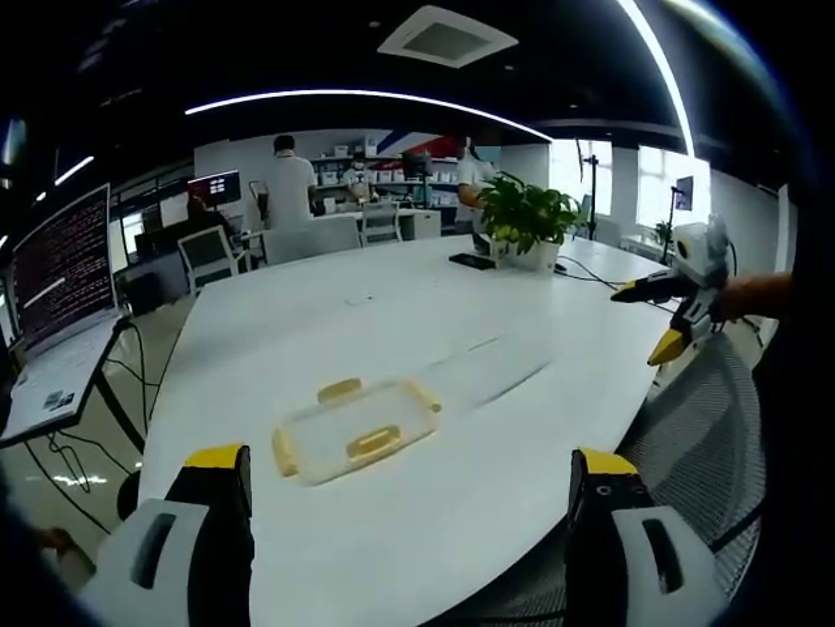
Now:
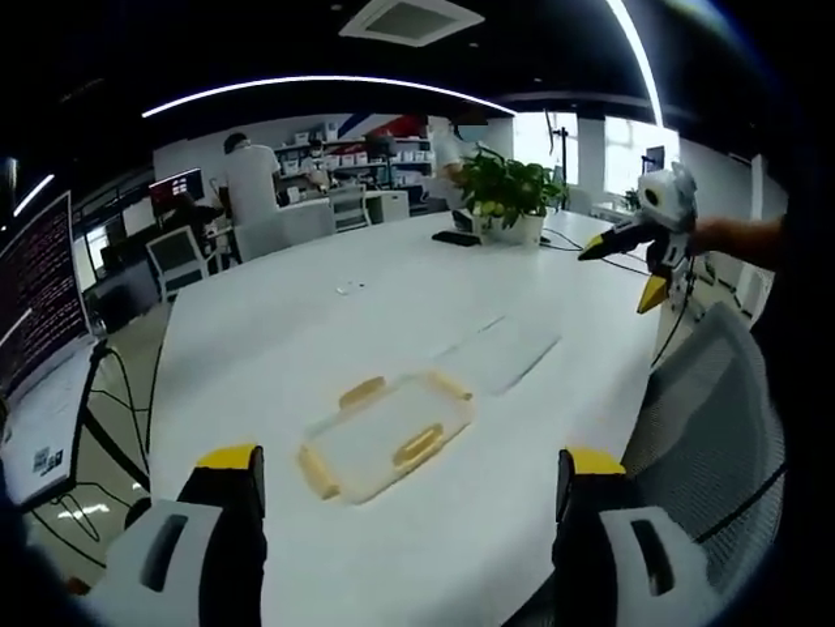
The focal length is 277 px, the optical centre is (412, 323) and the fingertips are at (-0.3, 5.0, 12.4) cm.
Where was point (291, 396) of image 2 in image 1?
[282, 387]
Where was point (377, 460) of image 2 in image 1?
[338, 451]
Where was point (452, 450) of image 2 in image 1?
[412, 451]
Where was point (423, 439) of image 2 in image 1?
[377, 437]
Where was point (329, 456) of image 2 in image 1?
[298, 441]
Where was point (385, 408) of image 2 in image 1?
[357, 408]
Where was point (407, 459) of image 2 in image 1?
[362, 452]
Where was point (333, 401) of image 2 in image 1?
[315, 396]
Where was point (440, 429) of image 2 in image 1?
[396, 431]
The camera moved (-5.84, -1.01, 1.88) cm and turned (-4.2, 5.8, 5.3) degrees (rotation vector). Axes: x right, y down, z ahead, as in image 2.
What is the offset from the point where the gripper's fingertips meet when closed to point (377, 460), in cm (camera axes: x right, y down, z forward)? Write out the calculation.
Match in image 1: (338, 451)
Lens distortion: small
Corrected for the turn = (338, 451) rotated by (4.2, -5.8, -5.3) degrees = (321, 438)
Disparity in x = 321 - 377 = -56 px
Pixels from centre = 321 - 412 = -91 px
Depth = (focal length * move right - pixels from centre * move ahead) / disparity = (277 * (-5.84) - (-91) * 1.88) / (-56) = (-1617.68 - (-171.08)) / (-56) = -1446.6 / (-56) = 25.8 cm
Right of the camera ≈ -3.6 cm
Down from the camera ≈ 14.0 cm
From the fingertips = (right, down, depth) - fingertips = (-3.6, 14.0, 25.8) - (-0.3, 5.0, 12.4) = (-3.3, 9.0, 13.4) cm
Would closing now pinch that exact spot? no
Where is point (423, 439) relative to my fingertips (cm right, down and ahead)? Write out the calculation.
Match in image 1: (377, 437)
Lens distortion: small
Corrected for the turn = (377, 437) rotated by (4.2, -5.8, -5.3) degrees = (359, 419)
Disparity in x = 359 - 423 = -64 px
Pixels from centre = 359 - 412 = -53 px
Depth = (focal length * move right - pixels from centre * move ahead) / disparity = (277 * (-5.84) - (-53) * 1.88) / (-64) = (-1617.68 - (-99.64)) / (-64) = -1518.04 / (-64) = 23.7 cm
Right of the camera ≈ 1.0 cm
Down from the camera ≈ 10.6 cm
From the fingertips = (right, down, depth) - fingertips = (1.0, 10.6, 23.7) - (-0.3, 5.0, 12.4) = (1.3, 5.6, 11.3) cm
Would closing now pinch that exact spot? no
